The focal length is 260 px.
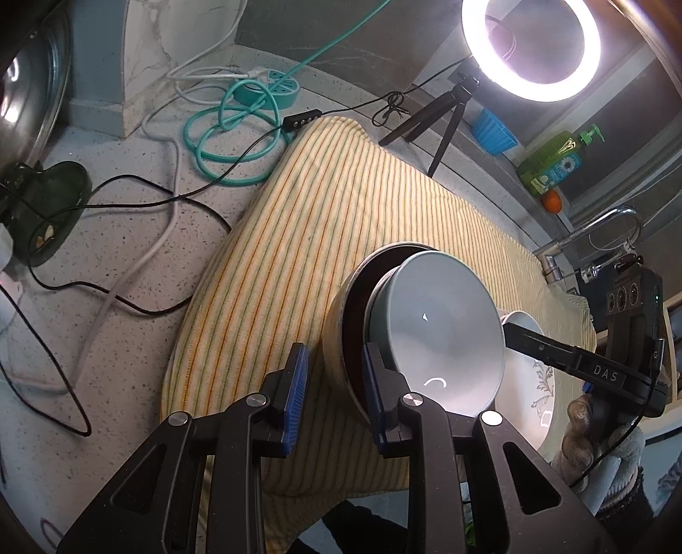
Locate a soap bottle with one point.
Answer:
(554,157)

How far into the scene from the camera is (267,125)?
1.049ft

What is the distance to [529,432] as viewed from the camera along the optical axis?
224 millimetres

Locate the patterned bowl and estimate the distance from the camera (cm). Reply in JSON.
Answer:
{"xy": [532, 383], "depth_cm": 26.1}

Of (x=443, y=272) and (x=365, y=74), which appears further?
(x=365, y=74)

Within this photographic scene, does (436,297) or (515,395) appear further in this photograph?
(515,395)

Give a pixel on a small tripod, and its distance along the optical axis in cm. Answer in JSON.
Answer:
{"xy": [465, 90], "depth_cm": 28.5}

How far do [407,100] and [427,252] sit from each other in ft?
1.384

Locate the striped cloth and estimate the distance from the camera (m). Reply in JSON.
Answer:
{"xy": [298, 238], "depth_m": 0.232}

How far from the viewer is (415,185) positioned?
0.343 meters

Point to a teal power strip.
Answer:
[273, 89]

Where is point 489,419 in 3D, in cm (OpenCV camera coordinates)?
(4.7, 4.2, 6.3)

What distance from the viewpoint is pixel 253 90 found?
299 millimetres

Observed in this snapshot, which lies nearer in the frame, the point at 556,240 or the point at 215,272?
the point at 215,272

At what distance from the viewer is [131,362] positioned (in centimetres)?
15.8

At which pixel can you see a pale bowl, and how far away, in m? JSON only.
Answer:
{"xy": [439, 333], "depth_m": 0.151}

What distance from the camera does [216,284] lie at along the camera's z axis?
18.5 cm

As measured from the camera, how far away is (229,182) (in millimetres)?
253

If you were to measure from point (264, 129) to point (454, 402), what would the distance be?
0.378 meters

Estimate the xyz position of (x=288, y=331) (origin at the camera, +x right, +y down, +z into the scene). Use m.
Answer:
(-0.037, 0.037, 0.197)

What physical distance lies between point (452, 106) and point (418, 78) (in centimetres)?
20.2

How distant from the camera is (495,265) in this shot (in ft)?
1.189

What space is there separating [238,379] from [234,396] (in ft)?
0.040
